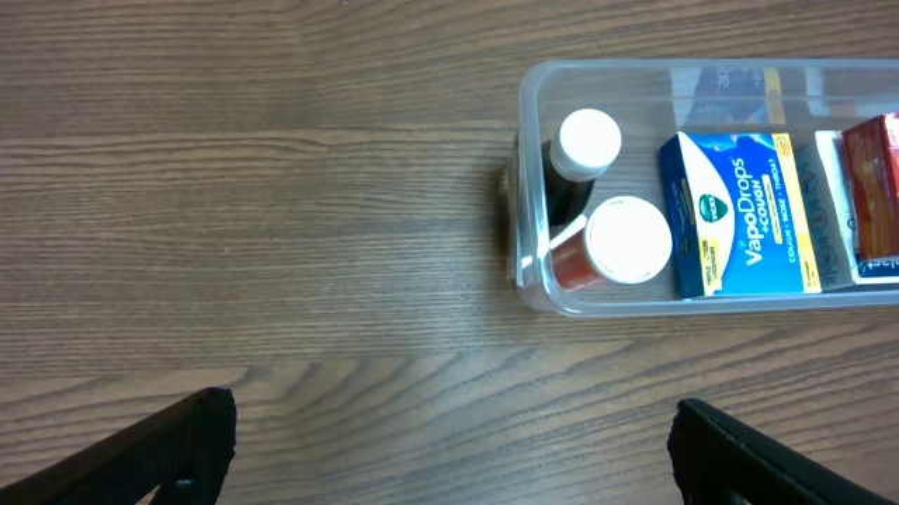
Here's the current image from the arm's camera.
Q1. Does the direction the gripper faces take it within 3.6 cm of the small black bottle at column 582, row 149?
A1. No.

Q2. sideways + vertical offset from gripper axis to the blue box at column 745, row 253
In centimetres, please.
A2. Right: 18.8 cm, then down: 5.5 cm.

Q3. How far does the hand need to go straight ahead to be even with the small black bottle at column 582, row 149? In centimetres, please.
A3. Approximately 13.8 cm.

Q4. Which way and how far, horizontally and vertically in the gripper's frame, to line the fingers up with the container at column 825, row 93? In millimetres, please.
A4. Right: 222 mm, then up: 40 mm.

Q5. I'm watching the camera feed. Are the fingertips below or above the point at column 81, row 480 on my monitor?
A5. Above.

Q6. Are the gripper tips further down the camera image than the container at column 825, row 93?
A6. Yes.

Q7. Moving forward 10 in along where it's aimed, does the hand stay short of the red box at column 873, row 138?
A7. No.

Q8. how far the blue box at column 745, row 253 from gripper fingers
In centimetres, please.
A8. Approximately 27.3 cm.

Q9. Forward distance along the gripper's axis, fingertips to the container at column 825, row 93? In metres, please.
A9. Approximately 0.213 m.

